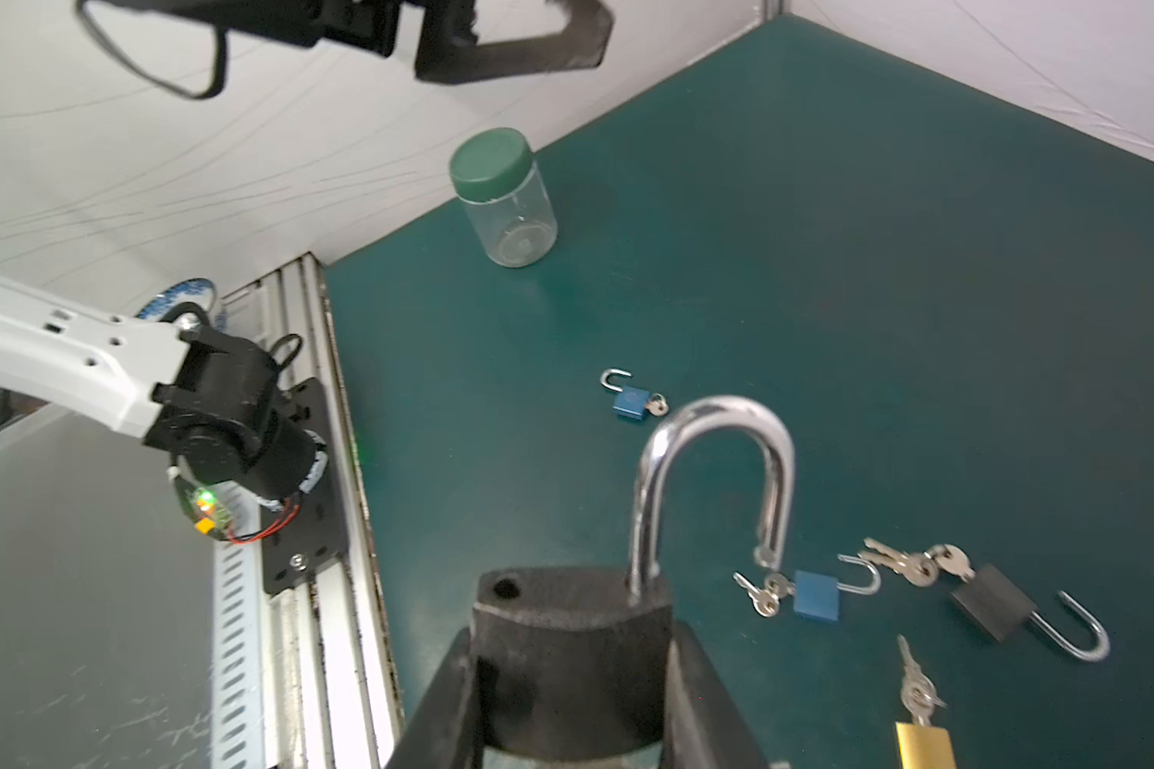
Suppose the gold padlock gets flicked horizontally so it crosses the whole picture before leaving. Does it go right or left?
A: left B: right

A

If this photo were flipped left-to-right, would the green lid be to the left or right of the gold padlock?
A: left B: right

B

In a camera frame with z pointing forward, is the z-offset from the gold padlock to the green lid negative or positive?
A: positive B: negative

A

